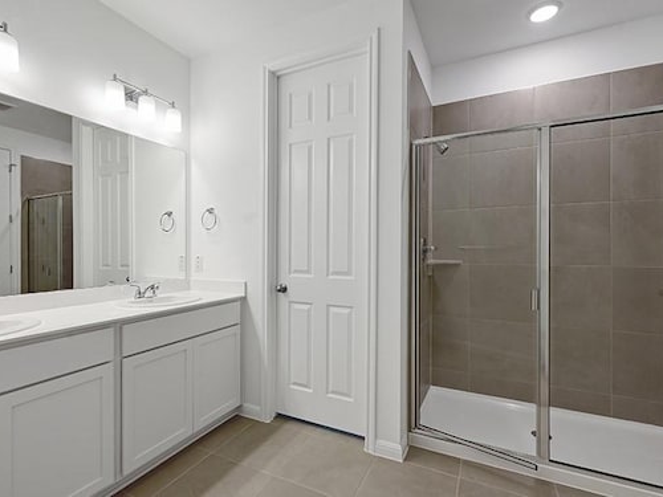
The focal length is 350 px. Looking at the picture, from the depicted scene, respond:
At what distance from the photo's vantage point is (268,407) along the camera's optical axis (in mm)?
2335

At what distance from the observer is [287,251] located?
7.73ft

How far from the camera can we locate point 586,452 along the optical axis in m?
2.00

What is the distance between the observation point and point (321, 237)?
2243mm

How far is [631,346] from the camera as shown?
2323mm

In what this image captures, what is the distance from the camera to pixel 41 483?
129cm

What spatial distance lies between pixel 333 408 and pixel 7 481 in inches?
61.6

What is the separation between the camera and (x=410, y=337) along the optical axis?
6.98 ft

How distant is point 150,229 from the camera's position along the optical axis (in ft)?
7.81

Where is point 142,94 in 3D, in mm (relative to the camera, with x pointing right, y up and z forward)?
(-1253, 1015, 2239)

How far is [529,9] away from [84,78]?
270 centimetres

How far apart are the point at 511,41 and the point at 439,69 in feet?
1.74

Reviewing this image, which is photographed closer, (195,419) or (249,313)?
(195,419)

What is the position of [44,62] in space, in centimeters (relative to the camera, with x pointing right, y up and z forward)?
(-152, 98, 177)

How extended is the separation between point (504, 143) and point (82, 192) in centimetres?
267

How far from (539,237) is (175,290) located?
7.80ft

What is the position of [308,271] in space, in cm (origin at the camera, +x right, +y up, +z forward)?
(-16, -15, 229)

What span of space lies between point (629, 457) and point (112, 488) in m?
2.68

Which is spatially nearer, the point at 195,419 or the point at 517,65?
the point at 195,419

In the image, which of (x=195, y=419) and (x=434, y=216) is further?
(x=434, y=216)

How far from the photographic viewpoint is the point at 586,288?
2398mm
